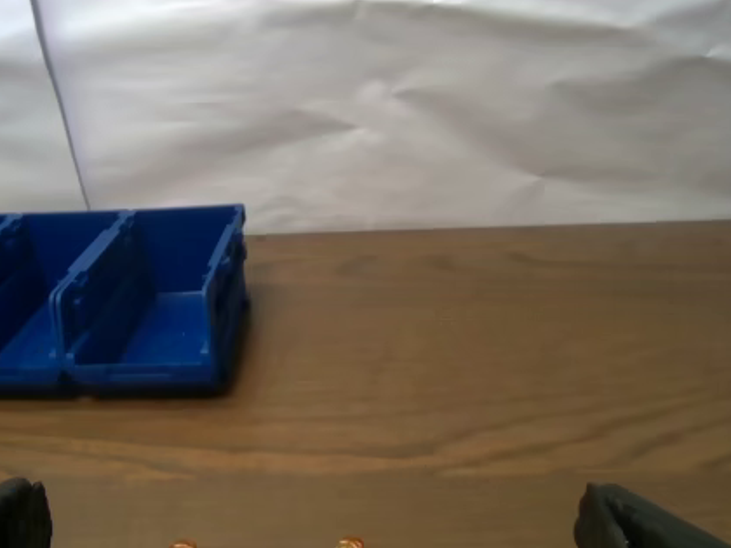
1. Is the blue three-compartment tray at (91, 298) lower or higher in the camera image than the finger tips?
higher
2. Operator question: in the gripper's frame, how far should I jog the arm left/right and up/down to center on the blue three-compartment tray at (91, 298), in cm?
left 16.2, down 10.5
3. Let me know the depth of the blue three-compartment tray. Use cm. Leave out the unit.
39.1
